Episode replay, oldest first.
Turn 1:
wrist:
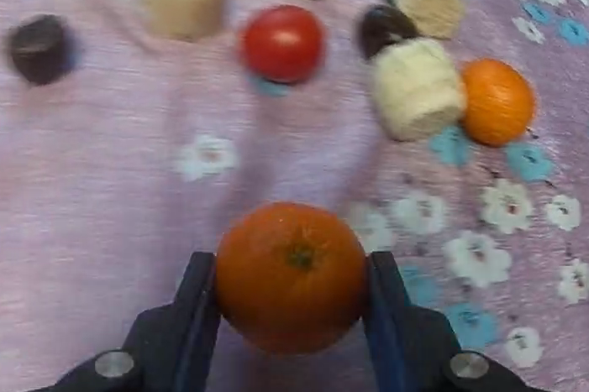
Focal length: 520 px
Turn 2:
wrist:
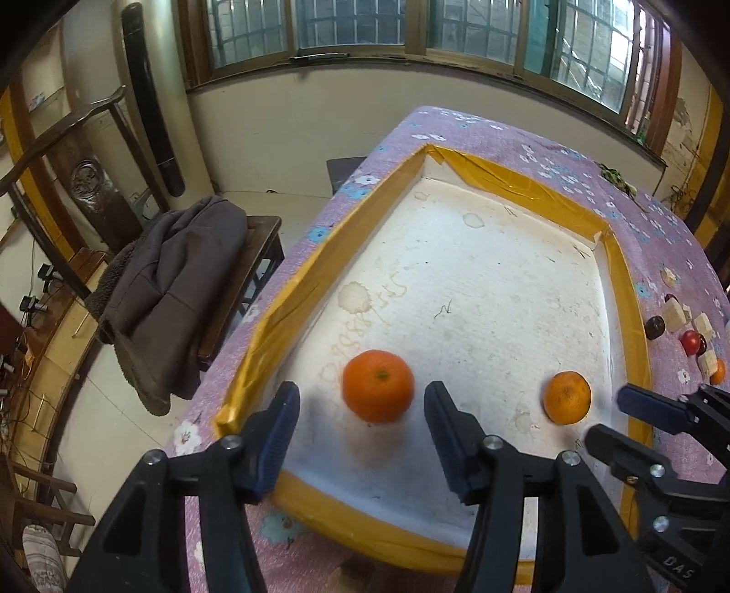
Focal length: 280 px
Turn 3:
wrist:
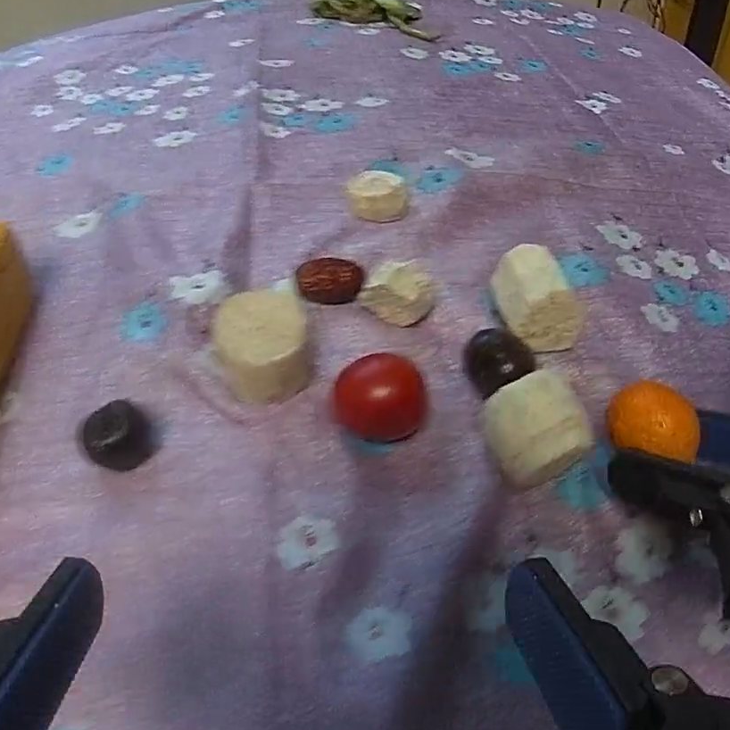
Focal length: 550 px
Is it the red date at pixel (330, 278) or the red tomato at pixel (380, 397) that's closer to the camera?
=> The red tomato
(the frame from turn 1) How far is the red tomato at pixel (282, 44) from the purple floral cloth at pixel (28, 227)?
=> Roughly 10.7 centimetres
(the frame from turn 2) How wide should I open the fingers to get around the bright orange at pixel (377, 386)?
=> Roughly 3.5 centimetres
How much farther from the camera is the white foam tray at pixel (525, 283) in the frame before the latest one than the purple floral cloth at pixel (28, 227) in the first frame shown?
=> 4.7 centimetres
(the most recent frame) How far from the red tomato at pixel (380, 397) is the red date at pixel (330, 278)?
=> Roughly 6.4 centimetres
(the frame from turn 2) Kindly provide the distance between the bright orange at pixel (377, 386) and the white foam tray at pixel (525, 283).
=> Roughly 15.6 centimetres
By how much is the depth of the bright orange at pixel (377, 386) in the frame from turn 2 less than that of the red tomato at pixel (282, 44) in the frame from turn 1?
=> 6.5 centimetres
